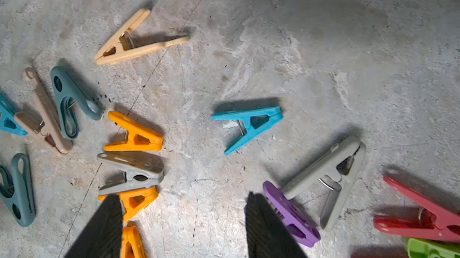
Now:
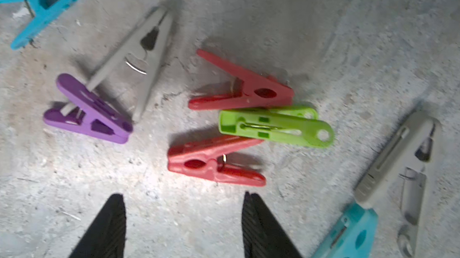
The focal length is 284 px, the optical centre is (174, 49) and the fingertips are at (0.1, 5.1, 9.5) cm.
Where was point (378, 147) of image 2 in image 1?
out of view
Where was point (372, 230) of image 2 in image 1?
out of view
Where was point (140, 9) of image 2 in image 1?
[328, 132]
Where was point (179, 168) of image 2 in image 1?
out of view
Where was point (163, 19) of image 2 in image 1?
[358, 150]
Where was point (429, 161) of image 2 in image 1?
out of view
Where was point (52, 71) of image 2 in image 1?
[249, 173]
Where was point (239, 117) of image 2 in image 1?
[432, 249]
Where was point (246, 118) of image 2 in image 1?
[440, 251]
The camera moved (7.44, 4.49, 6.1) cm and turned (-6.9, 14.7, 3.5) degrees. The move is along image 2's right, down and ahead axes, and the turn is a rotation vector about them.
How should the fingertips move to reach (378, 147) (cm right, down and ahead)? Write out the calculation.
Same point in image 1: out of view, so can't triangulate
Estimated depth ≈ 16.7 cm
Right of the camera ≈ 12.0 cm
Down from the camera ≈ 5.4 cm
Offset = (right, down, depth) - fingertips = (12.0, 5.4, 16.7) - (0.1, 5.1, 9.5) = (11.9, 0.3, 7.2) cm
Would closing now pinch that exact spot? no
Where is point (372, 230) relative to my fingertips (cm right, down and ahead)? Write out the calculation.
Same point in image 1: out of view, so can't triangulate
Estimated depth ≈ 16.0 cm
Right of the camera ≈ 11.2 cm
Down from the camera ≈ 9.6 cm
Offset = (right, down, depth) - fingertips = (11.2, 9.6, 16.0) - (0.1, 5.1, 9.5) = (11.1, 4.5, 6.5) cm
Would closing now pinch that exact spot? no
